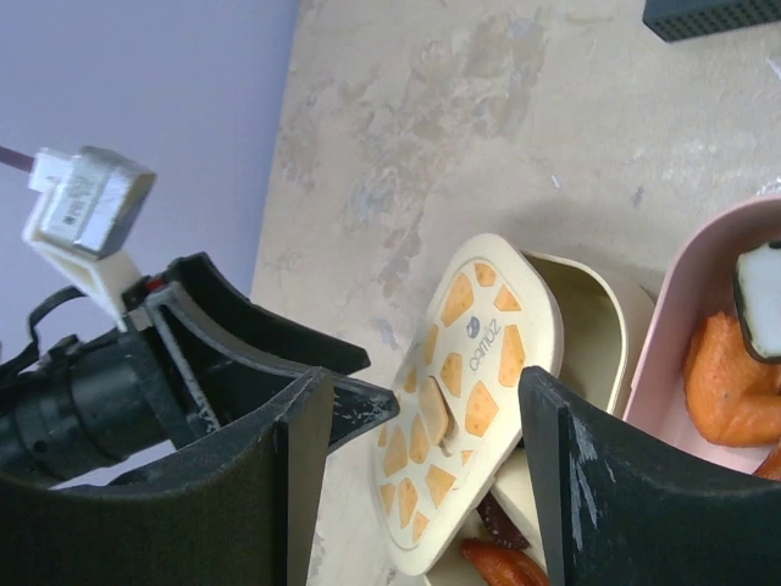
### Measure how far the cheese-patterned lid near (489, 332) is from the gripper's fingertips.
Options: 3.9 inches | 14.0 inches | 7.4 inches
3.9 inches

